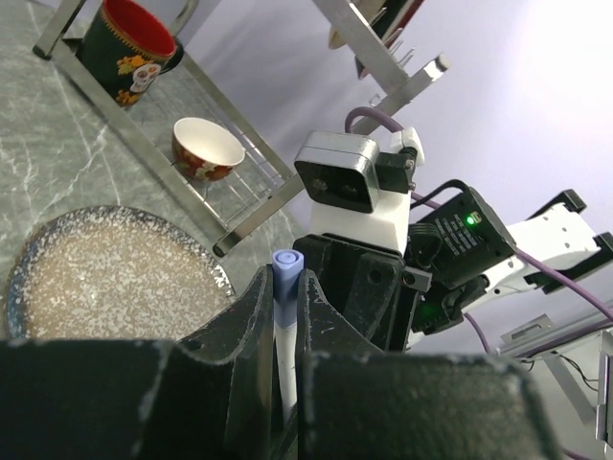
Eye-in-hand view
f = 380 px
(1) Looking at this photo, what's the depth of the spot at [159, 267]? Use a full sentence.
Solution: From the viewpoint of this photo, the spot at [159, 267] is 47.1 centimeters away.
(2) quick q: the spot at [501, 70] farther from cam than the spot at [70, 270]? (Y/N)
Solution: Y
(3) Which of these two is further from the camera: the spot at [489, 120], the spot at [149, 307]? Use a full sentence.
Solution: Between the spot at [489, 120] and the spot at [149, 307], the one lying at greater depth is the spot at [489, 120].
